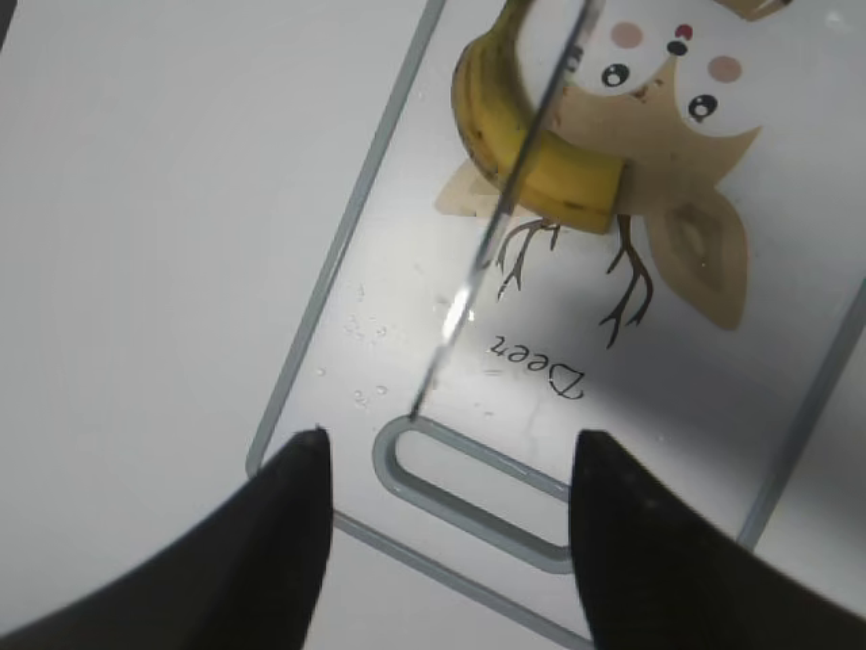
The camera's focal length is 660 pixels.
In the photo, the blade @ x=578, y=37 is found to the right of the gripper.
The planar move that aligns the end effector with the banana is 5 centimetres right and 3 centimetres up.
In my own camera frame, to point at the blade @ x=578, y=37 I have to go up.
